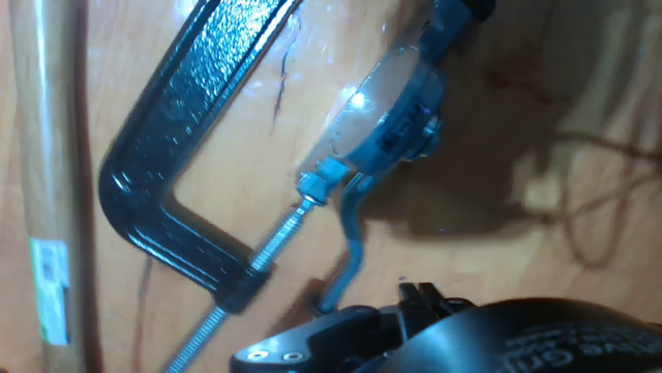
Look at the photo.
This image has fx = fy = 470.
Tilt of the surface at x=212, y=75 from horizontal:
2 deg
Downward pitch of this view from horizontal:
71 deg
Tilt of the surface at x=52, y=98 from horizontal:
33 deg
